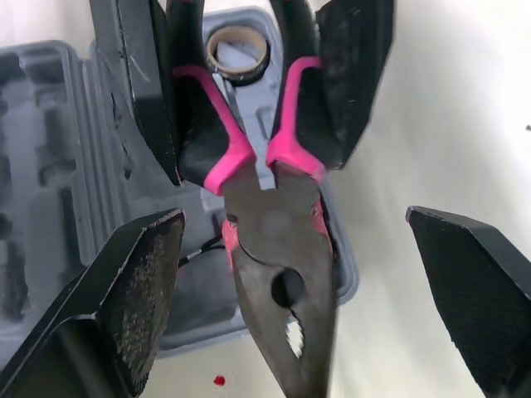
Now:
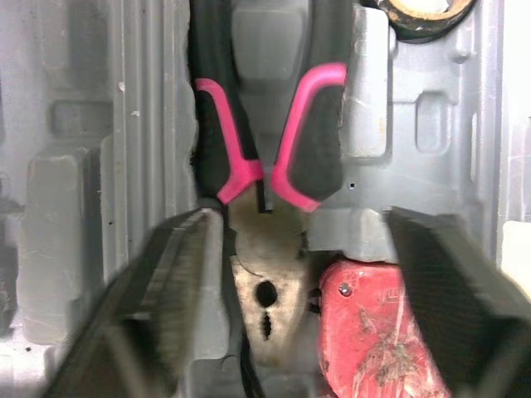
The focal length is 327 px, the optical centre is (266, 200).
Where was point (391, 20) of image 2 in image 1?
[224, 77]
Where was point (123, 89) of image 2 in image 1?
[78, 142]
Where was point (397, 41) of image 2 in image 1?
[234, 87]
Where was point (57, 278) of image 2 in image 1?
[49, 263]
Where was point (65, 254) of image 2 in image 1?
[53, 247]
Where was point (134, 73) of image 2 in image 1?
[85, 134]
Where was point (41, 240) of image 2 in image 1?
[38, 241]
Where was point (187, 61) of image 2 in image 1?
[114, 122]
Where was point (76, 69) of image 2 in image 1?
[53, 142]
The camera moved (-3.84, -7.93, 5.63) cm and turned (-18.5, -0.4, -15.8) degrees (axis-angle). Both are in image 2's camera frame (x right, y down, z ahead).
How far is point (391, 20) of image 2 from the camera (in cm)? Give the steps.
Match in image 1: (224, 77)
Lens distortion: small
With the camera's turn undone = (224, 77) rotated by (18.5, 0.4, 15.8) degrees = (277, -73)
Parallax in x = 277 - 391 = -114 px
Pixels from centre = 277 - 266 = 11 px
Depth = (focal length * move right - pixels from centre * move ahead) / parallax = (327 * (-3.84) - 11 * 5.63) / (-114) = (-1255.68 - 61.93) / (-114) = -1317.61 / (-114) = 11.6 cm
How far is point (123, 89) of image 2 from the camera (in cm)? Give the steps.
Match in image 1: (78, 142)
Lens distortion: small
With the camera's turn undone = (78, 142) rotated by (18.5, 0.4, 15.8) degrees = (95, -36)
Parallax in y = -36 - 89 = -125 px
Pixels from centre = -36 - 200 = -236 px
Depth = (focal length * move down - pixels from centre * move ahead) / parallax = (327 * (-7.93) - (-236) * 5.63) / (-125) = (-2593.11 - (-1328.68)) / (-125) = -1264.43 / (-125) = 10.1 cm
